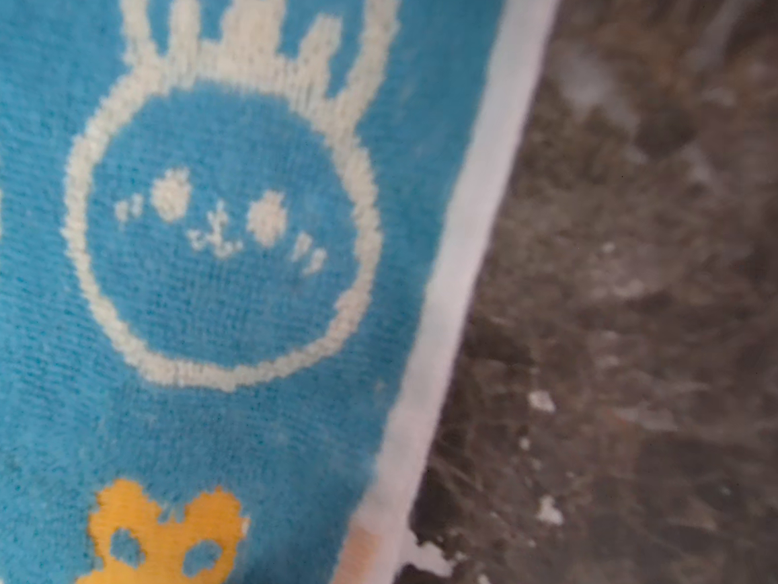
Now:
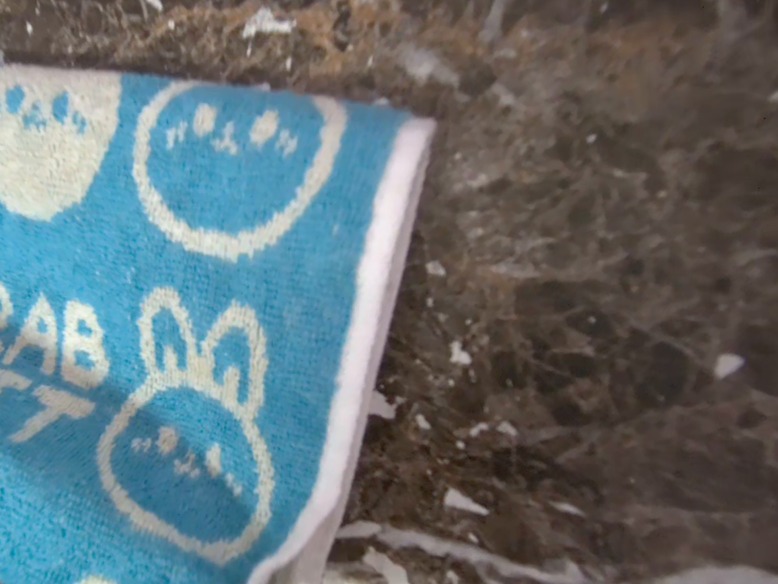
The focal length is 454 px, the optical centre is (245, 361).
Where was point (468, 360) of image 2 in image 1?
[559, 521]
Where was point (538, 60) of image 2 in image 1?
[765, 120]
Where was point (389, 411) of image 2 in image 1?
[445, 568]
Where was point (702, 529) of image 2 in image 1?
out of view
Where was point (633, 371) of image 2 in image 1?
[754, 553]
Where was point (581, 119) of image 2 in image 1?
out of view
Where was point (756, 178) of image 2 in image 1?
out of view
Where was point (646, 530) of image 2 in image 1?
out of view
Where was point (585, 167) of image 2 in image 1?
out of view
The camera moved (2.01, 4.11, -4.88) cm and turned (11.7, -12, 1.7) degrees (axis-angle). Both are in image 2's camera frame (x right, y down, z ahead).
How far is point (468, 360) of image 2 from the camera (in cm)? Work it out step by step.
Same point in image 1: (559, 521)
Lens distortion: small, but non-square pixels can throw off triangulation
Estimated depth ≈ 11.2 cm
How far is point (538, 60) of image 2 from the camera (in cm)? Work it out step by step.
Same point in image 1: (765, 120)
Lens distortion: small, but non-square pixels can throw off triangulation
Estimated depth ≈ 10.3 cm
